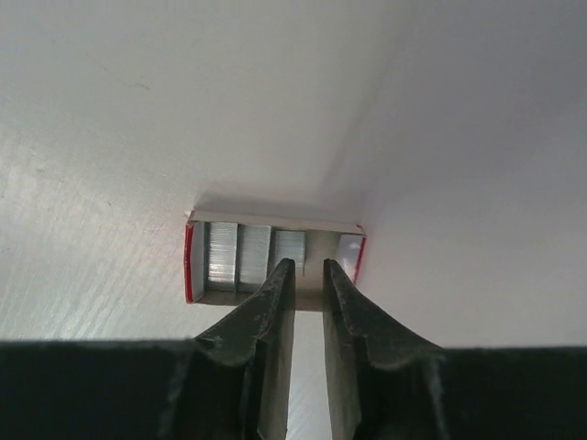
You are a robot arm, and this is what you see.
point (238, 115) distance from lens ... 140 mm
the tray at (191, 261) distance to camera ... 155 mm
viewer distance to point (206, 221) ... 150 mm
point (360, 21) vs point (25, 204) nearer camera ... Point (360, 21)
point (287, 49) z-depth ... 132 mm
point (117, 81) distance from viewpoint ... 134 mm
